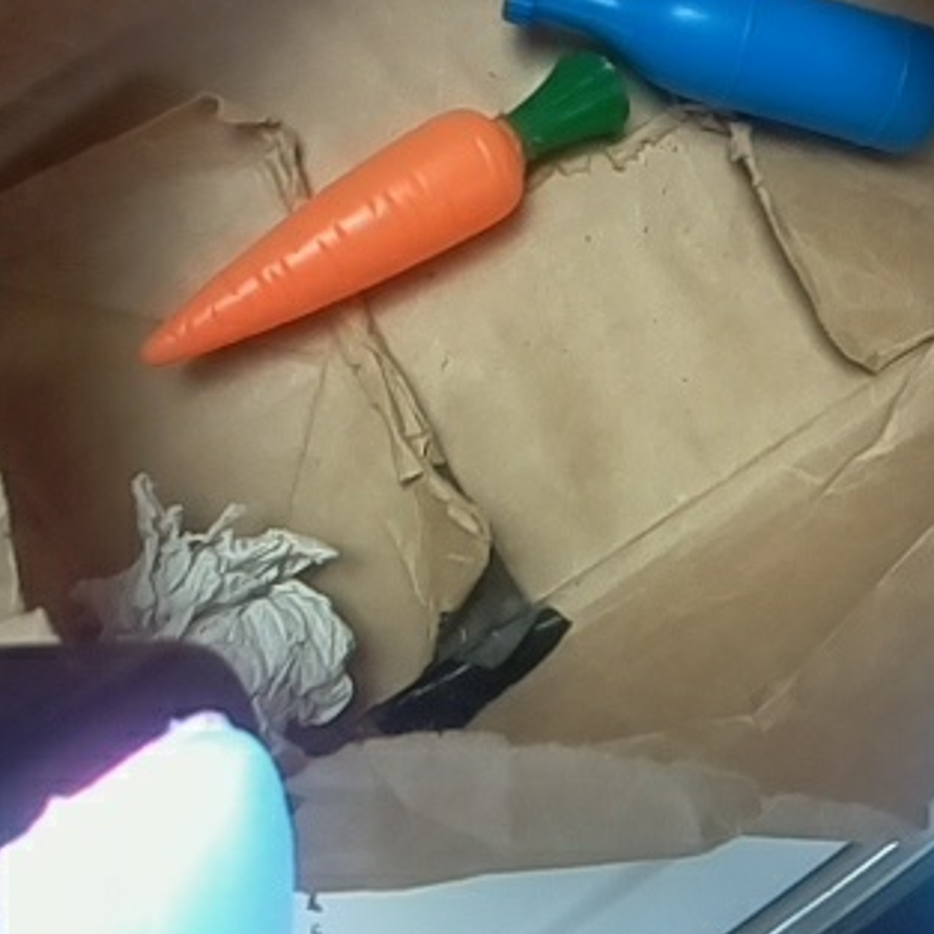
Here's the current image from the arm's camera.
Which is nearer to bumping into the top border of the picture: the blue bottle @ (744, 43) or the orange carrot?
=> the blue bottle
If motion from the orange carrot's position to the blue bottle @ (744, 43)'s position continued one more equal step, would it end up to the right or left of the blue bottle @ (744, 43)?
=> right
A scanner reads this picture one horizontal line at a time, beginning with the bottom line. Which of the orange carrot or the blue bottle @ (744, 43) does it reach first?
=> the orange carrot
